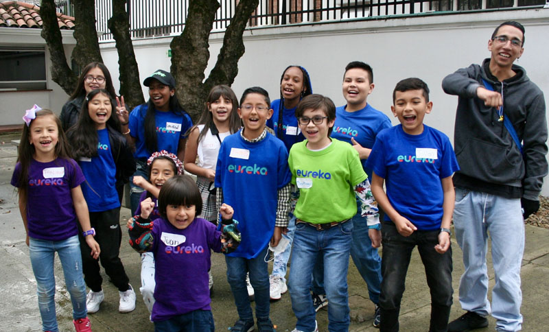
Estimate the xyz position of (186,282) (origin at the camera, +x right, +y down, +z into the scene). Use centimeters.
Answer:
(-51, 68, 316)

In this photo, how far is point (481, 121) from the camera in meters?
3.58

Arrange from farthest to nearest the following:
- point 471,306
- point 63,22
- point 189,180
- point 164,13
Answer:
point 63,22 > point 164,13 > point 471,306 > point 189,180

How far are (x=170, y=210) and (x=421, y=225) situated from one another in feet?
5.03

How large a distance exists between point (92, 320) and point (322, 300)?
178 centimetres

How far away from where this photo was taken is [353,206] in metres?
3.59

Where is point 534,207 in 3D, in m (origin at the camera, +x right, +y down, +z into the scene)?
(1.71, 0.27, 3.57)

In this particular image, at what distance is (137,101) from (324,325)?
5236mm

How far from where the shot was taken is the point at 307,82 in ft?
14.5

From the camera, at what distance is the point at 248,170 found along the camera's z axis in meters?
3.68

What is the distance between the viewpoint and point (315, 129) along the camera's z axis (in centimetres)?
350

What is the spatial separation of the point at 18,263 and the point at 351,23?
5.78 metres

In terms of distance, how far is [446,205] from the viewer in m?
3.41

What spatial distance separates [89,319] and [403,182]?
256 cm

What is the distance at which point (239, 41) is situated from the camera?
25.8ft

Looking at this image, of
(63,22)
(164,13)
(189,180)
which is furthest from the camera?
(63,22)

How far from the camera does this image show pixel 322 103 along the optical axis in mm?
3555

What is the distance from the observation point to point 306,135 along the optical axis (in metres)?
3.56

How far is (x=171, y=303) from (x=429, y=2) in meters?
6.41

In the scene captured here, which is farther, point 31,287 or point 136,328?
point 31,287

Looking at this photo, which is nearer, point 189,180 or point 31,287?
point 189,180

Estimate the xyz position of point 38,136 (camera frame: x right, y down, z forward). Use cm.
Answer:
(-155, -20, 356)

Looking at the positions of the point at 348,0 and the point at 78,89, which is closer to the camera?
the point at 78,89
